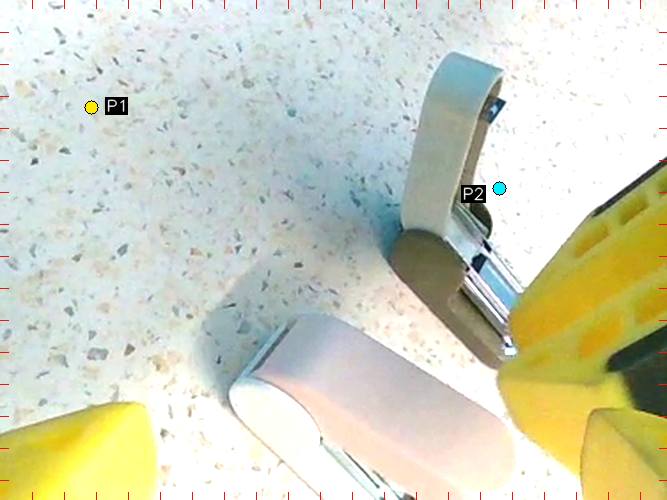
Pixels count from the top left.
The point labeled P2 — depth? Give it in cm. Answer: 27.4 centimeters
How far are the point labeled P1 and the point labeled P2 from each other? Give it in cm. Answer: 15.8 centimeters
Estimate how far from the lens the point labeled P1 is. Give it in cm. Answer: 19.4 centimeters
